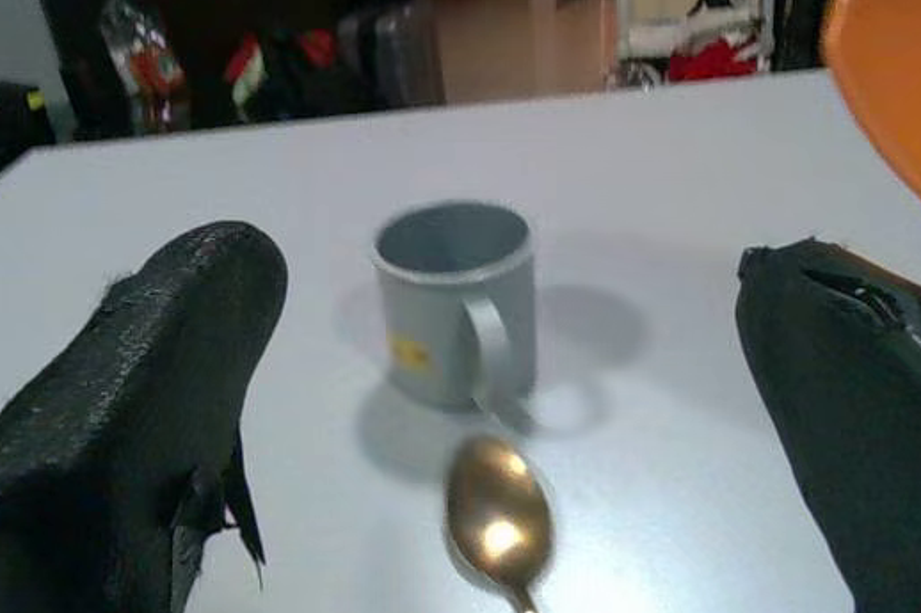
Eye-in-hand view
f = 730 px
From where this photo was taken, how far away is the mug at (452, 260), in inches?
15.2 inches
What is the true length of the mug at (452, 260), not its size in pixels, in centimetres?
10.3 centimetres
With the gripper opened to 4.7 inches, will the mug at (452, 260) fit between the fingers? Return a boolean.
true
